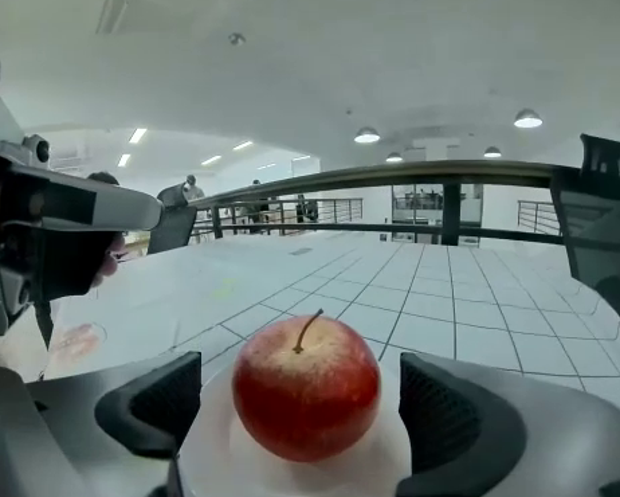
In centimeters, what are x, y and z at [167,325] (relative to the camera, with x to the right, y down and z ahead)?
(-19.4, 10.5, 22.8)

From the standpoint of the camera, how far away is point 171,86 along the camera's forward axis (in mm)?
1966

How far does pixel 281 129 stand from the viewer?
365.3cm

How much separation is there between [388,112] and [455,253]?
498.9 centimetres

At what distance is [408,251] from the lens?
20.34 inches

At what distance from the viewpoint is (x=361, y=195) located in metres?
5.979

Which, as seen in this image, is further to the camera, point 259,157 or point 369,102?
point 259,157

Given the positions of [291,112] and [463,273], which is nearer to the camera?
[463,273]

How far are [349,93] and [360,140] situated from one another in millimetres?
1030

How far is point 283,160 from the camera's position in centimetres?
497.4

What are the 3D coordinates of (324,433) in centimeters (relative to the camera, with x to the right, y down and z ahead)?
(0.6, 6.6, 5.7)

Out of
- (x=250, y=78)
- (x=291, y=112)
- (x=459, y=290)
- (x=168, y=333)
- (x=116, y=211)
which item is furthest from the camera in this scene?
(x=291, y=112)

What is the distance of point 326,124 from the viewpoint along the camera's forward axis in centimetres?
446.5

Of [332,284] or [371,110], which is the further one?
[371,110]

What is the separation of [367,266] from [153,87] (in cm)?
334.6

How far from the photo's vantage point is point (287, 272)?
423mm

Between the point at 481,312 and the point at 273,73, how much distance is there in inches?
166.57

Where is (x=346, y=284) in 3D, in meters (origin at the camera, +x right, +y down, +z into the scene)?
(0.064, 0.061, 0.344)

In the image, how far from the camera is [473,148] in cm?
420.7

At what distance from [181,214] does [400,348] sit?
1473mm

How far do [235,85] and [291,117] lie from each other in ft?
4.410

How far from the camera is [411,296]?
0.920 feet

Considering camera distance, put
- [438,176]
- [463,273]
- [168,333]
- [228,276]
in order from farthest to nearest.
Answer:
[438,176] → [228,276] → [463,273] → [168,333]
